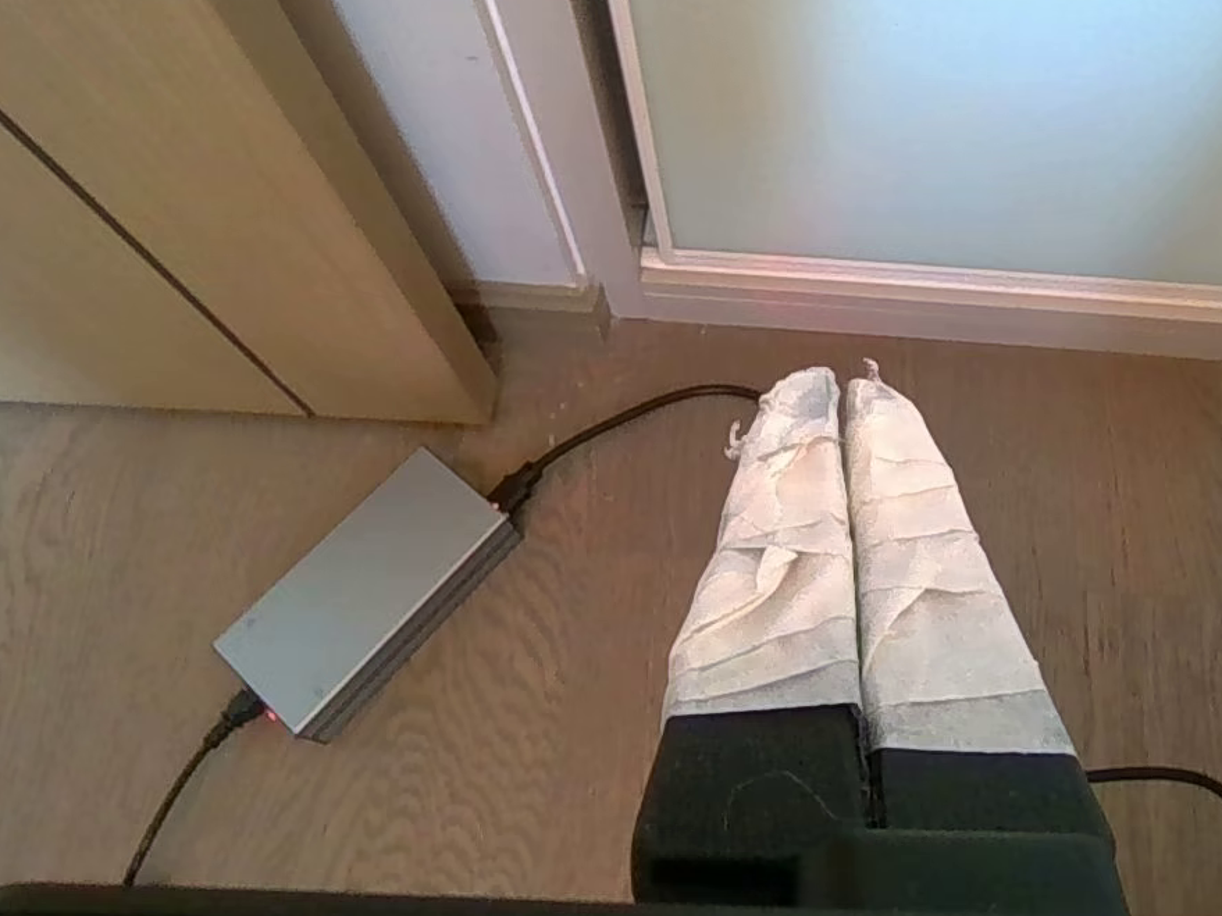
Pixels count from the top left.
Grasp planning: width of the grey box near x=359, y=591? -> Somewhere near 11 centimetres.
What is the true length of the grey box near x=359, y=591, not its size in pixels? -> Roughly 22 centimetres.
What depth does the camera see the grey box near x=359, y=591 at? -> The camera is 69 centimetres from the grey box near x=359, y=591.
